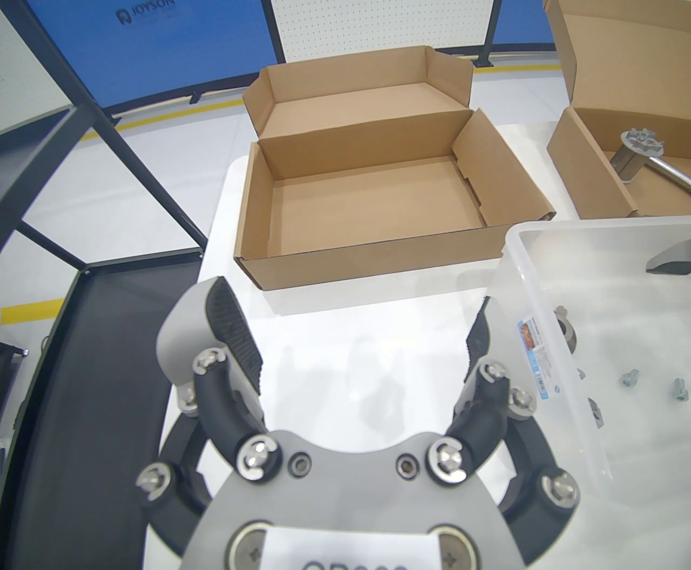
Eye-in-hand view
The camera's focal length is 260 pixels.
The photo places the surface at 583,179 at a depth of 297 mm.
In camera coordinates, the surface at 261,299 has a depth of 309 mm.
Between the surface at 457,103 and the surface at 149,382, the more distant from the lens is the surface at 149,382.
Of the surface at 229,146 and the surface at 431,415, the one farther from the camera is the surface at 229,146.
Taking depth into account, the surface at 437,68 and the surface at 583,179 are 314 mm apart.
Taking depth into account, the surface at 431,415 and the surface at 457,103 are 448 mm apart.
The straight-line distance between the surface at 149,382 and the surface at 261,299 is 333 mm.
